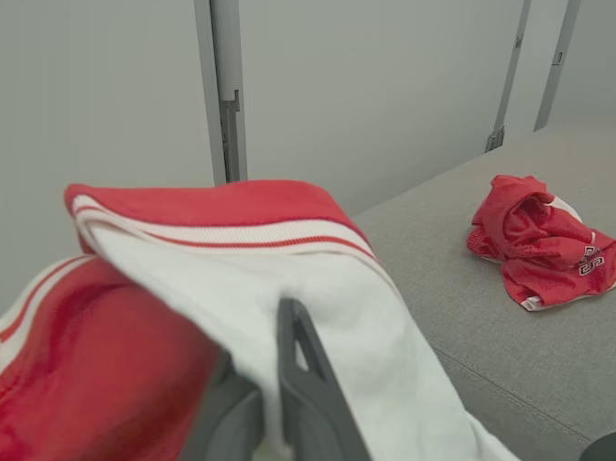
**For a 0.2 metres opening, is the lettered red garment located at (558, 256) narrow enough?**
Yes.

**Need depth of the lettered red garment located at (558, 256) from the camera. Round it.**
45 centimetres.

